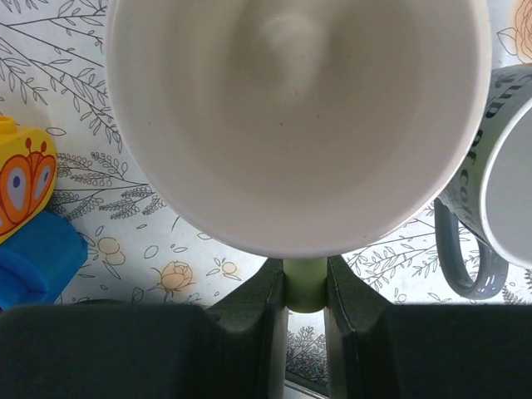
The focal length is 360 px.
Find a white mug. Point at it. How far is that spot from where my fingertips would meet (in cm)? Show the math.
Where the fingertips would meet: at (309, 248), depth ≈ 14.9 cm
White mug: at (298, 104), depth ≈ 12.1 cm
Ahead = object depth - fingertip depth = 12.1 - 14.9 = -2.8 cm
Right of the fingertips ≈ -0.3 cm
Down from the fingertips ≈ -5.2 cm
Distance = sqrt(ahead^2 + right^2 + down^2) = sqrt((-2.8)^2 + (-0.3)^2 + (-5.2)^2) = 5.9 cm
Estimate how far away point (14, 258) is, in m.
0.136
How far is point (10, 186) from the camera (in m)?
0.136
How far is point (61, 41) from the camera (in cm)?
15.2
